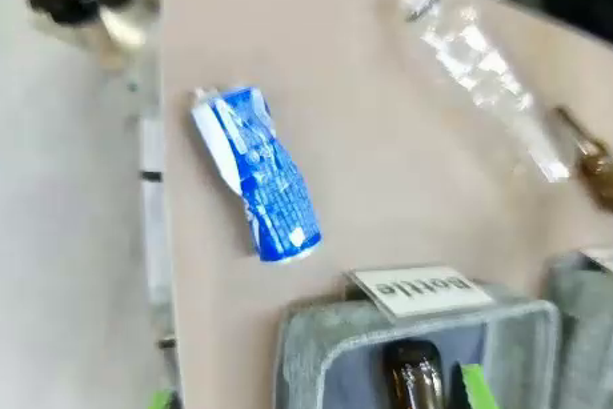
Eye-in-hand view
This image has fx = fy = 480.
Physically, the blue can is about 13.1 cm in length.
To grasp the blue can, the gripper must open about 4.9 cm.
